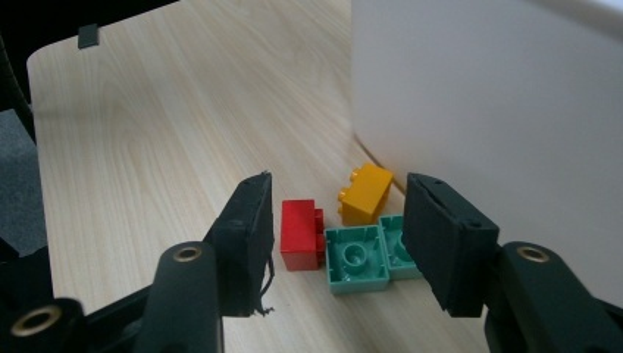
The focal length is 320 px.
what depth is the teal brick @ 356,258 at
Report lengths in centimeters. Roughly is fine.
18 centimeters
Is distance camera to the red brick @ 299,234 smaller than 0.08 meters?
No
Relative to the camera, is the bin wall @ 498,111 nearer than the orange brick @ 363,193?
Yes
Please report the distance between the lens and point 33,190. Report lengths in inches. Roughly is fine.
42 inches
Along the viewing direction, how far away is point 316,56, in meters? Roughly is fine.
0.31 meters
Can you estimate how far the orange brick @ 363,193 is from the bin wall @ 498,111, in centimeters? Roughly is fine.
9 centimeters
